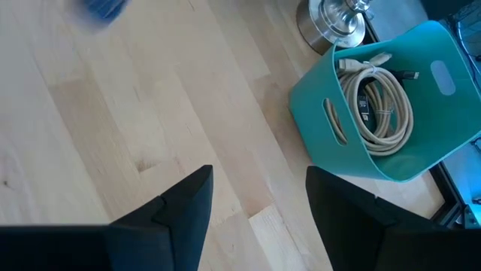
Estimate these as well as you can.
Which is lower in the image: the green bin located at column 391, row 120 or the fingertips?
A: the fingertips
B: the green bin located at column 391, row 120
A
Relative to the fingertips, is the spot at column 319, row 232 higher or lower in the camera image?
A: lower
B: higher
A
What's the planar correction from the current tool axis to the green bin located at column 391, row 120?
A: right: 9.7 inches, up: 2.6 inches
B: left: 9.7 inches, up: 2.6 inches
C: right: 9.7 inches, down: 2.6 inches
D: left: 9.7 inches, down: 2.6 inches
C
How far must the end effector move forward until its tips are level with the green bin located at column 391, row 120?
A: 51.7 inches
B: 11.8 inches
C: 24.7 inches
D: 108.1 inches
B
